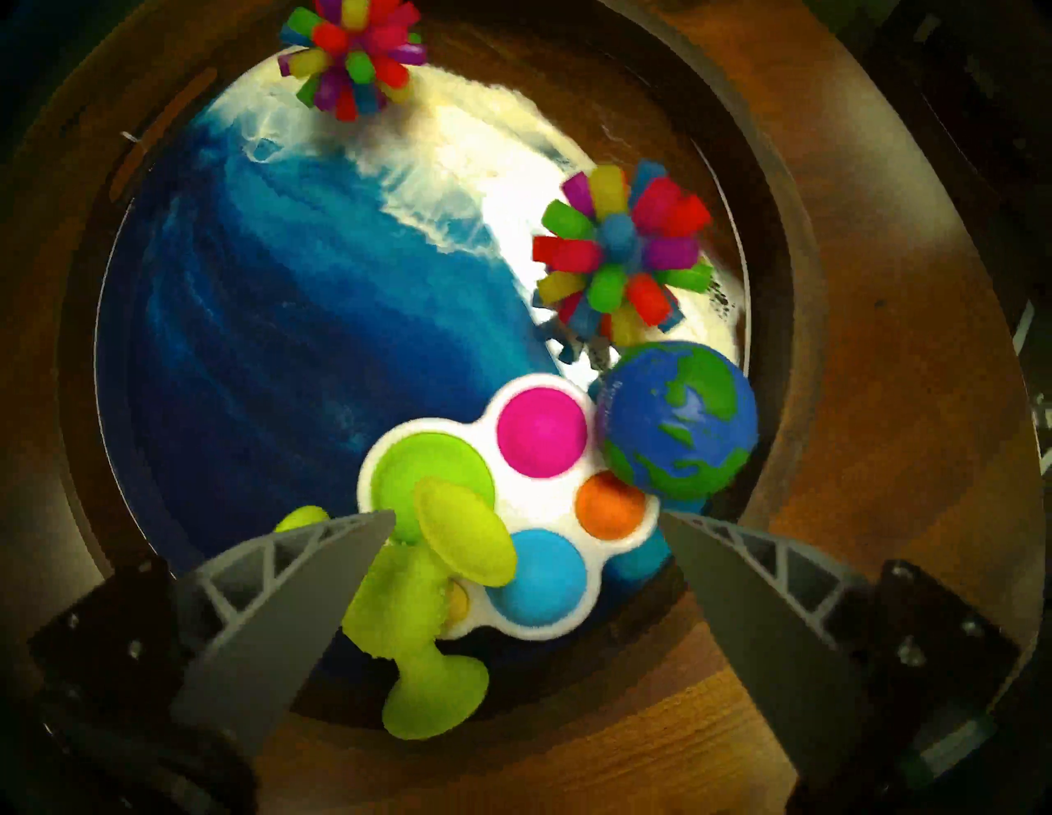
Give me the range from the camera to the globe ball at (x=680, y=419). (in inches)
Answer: 5.2 inches
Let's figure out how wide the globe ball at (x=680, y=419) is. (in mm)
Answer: 59 millimeters
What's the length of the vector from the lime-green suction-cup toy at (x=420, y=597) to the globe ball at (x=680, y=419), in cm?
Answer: 11.5 centimeters
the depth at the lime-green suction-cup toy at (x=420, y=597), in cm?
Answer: 14.6 centimeters
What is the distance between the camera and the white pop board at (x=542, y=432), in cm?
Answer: 18.7 centimeters
